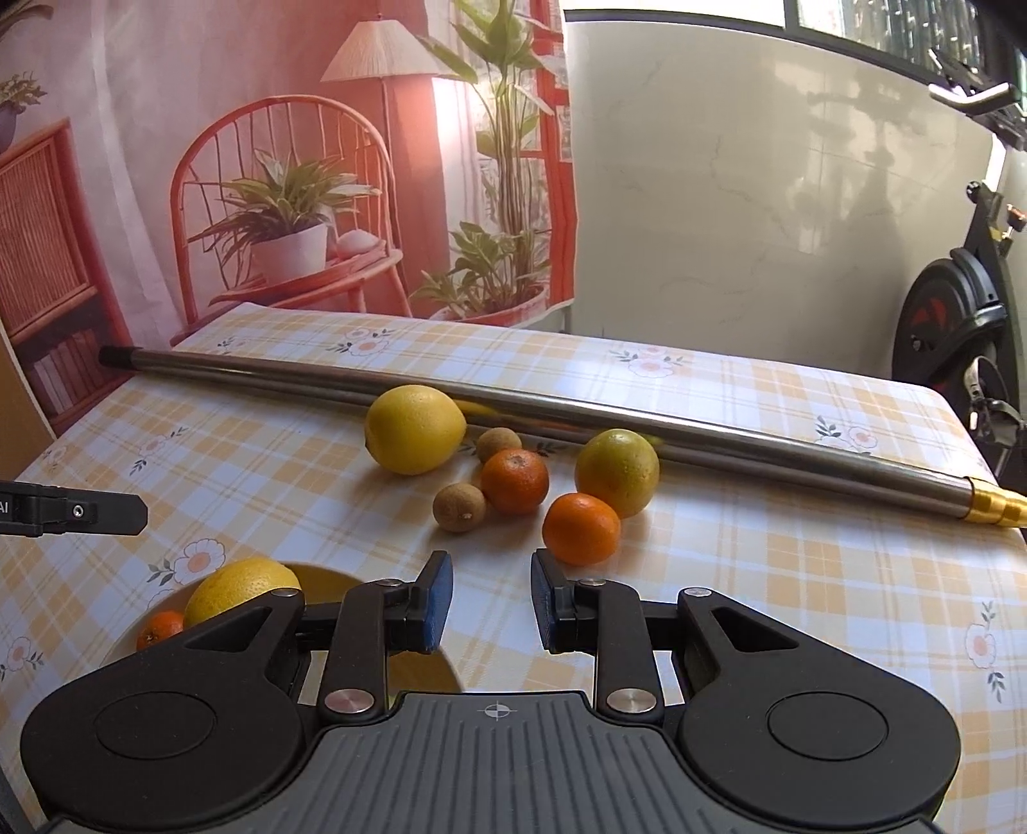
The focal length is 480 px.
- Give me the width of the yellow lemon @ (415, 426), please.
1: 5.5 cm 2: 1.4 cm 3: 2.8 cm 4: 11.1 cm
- 1
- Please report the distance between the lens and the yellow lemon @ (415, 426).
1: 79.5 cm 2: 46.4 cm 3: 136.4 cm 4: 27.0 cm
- 4
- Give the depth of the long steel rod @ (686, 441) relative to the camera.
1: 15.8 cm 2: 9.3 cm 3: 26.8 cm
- 3
